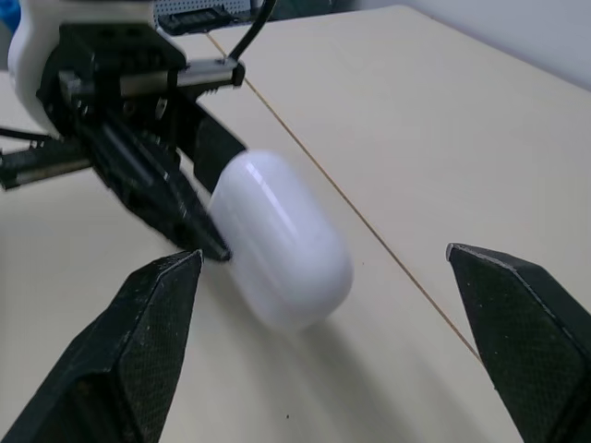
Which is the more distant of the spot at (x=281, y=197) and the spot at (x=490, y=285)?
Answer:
The spot at (x=281, y=197).
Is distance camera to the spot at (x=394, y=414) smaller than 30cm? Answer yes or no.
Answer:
Yes.
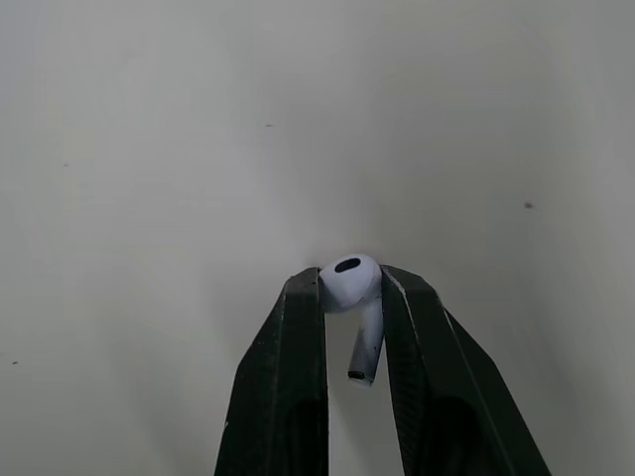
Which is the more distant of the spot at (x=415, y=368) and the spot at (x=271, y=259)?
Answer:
The spot at (x=271, y=259).
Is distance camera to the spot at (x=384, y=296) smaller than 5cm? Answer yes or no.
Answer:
No.
